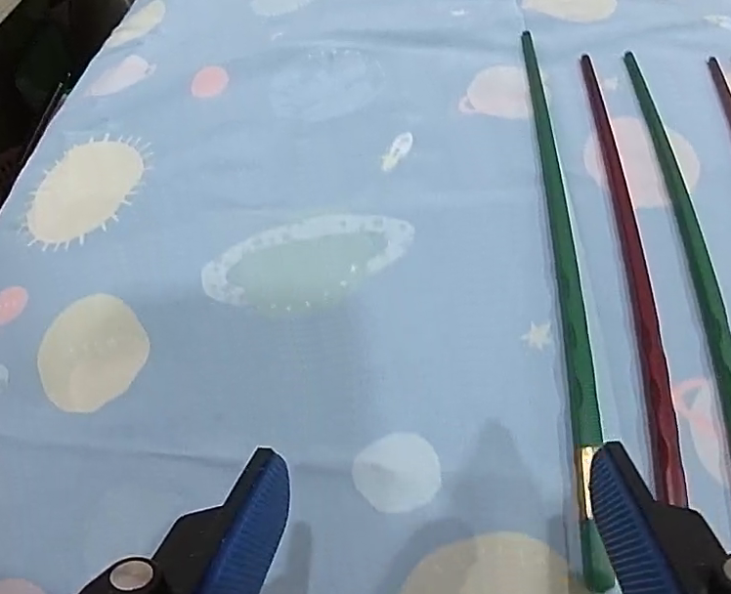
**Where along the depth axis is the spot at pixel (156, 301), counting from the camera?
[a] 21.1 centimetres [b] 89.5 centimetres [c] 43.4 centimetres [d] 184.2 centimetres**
a

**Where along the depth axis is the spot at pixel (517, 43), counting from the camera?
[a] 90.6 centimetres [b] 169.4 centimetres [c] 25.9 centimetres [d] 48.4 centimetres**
c

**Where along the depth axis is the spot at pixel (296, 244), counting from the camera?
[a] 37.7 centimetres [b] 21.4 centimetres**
b

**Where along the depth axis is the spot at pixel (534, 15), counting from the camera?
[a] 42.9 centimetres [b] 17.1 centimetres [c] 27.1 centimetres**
c

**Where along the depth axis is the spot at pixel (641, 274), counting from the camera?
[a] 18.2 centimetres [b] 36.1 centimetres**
a

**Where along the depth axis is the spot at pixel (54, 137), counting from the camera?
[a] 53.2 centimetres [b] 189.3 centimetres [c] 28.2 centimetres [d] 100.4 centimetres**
c

